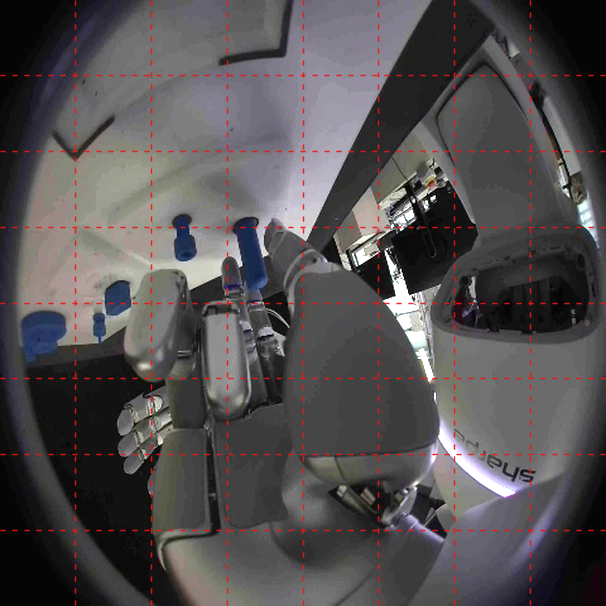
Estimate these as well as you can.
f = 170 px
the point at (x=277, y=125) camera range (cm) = 7
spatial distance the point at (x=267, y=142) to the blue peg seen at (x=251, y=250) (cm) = 6
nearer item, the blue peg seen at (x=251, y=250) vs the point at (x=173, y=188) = point at (x=173, y=188)
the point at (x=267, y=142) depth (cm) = 7
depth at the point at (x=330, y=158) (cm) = 11
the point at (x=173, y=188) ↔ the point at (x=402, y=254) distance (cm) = 124
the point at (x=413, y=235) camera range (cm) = 91
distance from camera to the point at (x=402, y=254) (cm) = 101
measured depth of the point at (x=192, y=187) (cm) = 7
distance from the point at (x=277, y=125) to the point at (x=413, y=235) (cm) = 116
